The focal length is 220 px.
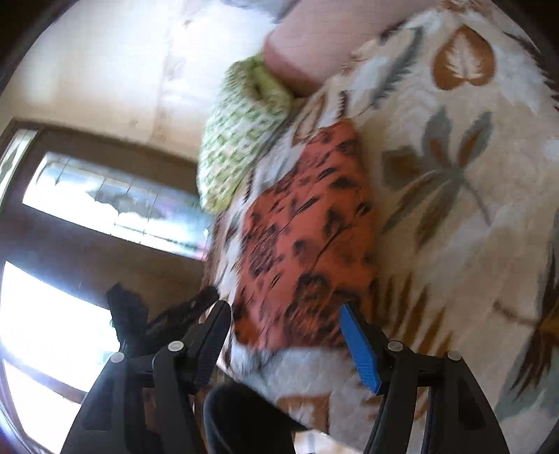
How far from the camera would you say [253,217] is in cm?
36.9

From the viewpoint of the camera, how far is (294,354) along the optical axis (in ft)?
0.801

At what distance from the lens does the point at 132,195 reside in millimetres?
926

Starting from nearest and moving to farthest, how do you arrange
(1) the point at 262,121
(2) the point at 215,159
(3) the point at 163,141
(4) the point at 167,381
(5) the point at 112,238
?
(4) the point at 167,381 → (1) the point at 262,121 → (2) the point at 215,159 → (5) the point at 112,238 → (3) the point at 163,141

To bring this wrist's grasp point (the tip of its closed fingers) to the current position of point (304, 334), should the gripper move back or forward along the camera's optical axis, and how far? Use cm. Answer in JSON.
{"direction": "forward", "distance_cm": 4.8}

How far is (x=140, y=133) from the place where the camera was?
0.965 m

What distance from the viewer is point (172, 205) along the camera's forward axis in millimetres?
1048

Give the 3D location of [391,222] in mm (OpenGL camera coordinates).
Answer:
(104, 21, -189)

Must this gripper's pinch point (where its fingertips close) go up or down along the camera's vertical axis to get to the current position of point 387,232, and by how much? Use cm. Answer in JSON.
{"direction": "up", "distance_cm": 4.8}

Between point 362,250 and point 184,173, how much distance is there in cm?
120.4

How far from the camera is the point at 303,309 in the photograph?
7.14 inches

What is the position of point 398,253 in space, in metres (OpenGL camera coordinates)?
(0.102, -0.007, -0.172)

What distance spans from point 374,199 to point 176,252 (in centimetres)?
103.9

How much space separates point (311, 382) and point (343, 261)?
0.144 meters

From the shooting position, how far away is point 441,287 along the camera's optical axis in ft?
0.415

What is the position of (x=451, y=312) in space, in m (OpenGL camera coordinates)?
(0.119, -0.048, -0.113)

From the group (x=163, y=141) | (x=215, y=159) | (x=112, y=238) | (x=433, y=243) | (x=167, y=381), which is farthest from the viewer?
(x=163, y=141)

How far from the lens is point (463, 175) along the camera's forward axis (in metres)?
0.127

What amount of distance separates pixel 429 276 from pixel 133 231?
117.7 centimetres

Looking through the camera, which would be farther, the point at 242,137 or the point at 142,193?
the point at 142,193

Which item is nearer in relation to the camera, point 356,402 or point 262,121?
point 356,402

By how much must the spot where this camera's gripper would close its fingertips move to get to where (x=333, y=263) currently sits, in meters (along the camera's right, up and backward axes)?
(0.041, 0.021, -0.049)

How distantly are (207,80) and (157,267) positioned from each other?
959 millimetres

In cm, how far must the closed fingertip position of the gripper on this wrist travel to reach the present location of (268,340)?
11.4

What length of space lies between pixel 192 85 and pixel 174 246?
83.7 centimetres

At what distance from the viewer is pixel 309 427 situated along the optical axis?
7.09 inches

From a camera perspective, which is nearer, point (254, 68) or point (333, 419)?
point (333, 419)
